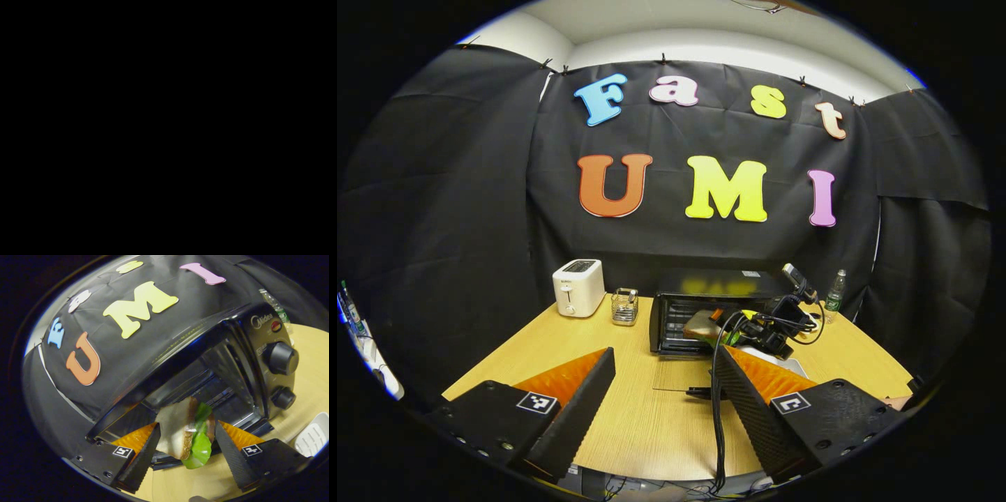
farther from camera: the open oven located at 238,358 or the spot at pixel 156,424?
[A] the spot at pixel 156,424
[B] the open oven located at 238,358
A
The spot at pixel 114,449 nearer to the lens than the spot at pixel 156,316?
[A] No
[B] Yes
B
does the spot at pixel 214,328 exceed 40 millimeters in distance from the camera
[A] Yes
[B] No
A
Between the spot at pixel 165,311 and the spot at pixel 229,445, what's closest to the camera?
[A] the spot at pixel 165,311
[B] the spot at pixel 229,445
B
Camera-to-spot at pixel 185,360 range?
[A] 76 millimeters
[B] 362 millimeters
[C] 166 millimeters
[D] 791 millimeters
A
